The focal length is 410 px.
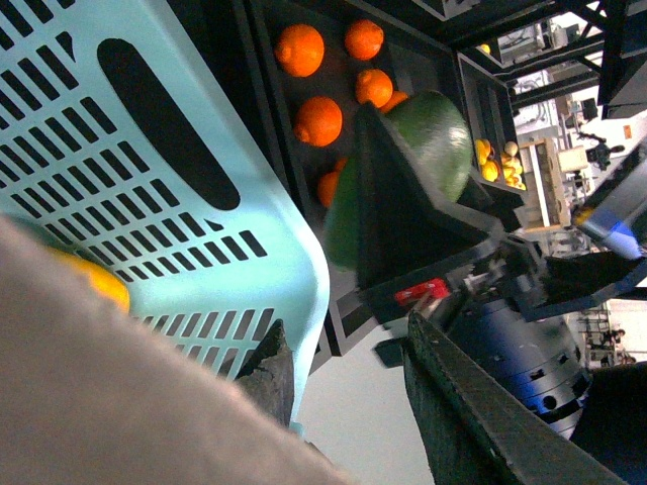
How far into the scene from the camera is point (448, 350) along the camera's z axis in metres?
0.08

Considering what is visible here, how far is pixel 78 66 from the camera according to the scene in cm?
20.3

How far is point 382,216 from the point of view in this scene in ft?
0.51

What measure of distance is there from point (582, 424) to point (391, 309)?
0.353ft

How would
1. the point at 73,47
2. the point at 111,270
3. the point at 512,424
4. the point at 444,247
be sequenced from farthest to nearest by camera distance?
the point at 111,270, the point at 73,47, the point at 444,247, the point at 512,424

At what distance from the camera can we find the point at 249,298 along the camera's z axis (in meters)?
0.27

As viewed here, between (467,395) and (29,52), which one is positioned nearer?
(467,395)

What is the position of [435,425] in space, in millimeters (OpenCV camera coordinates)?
(21, 34, 77)

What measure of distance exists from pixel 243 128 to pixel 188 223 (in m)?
0.09

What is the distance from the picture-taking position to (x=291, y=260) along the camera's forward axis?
243 mm

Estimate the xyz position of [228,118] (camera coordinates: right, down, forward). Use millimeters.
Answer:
(-46, -63, 197)

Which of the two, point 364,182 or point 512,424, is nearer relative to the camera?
point 512,424

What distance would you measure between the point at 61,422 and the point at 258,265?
0.561 ft

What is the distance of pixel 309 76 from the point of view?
0.74 m

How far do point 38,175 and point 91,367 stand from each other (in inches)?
8.13

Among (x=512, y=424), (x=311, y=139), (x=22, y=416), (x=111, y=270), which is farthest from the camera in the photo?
(x=311, y=139)

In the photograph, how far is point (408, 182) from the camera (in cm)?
14.9

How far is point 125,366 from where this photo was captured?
113mm

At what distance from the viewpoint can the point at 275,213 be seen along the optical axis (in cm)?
22.3

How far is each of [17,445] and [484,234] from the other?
0.14 meters

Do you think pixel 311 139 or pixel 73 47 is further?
pixel 311 139

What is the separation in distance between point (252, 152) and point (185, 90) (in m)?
0.04

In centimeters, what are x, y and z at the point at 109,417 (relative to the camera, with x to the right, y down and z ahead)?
(-4.9, 3.9, 9.3)
